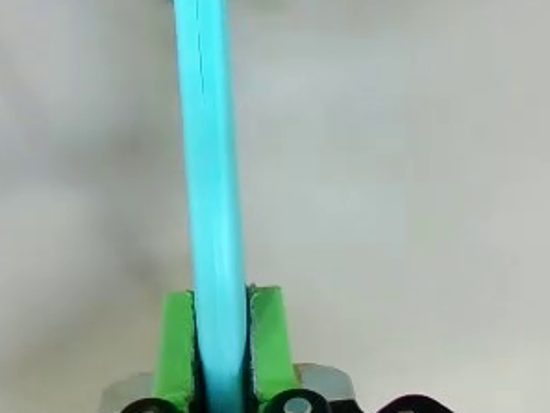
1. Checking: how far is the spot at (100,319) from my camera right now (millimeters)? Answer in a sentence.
Along the camera's viewing axis, the spot at (100,319) is 207 mm out.
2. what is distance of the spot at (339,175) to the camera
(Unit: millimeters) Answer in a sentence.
The range from the camera to the spot at (339,175) is 220 mm.
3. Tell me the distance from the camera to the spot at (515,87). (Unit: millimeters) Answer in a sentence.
The depth of the spot at (515,87) is 234 mm.
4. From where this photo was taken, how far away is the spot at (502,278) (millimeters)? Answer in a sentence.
In this image, the depth of the spot at (502,278) is roughly 237 mm.
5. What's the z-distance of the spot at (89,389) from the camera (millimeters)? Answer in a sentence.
From the viewpoint of this photo, the spot at (89,389) is 208 mm away.
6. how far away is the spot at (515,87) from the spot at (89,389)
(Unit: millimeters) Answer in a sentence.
The distance from the spot at (89,389) to the spot at (515,87) is 181 mm.
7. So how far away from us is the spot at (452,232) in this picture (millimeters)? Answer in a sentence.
From the viewpoint of this photo, the spot at (452,232) is 231 mm away.
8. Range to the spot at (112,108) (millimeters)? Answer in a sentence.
Looking through the camera, the spot at (112,108) is about 203 mm away.
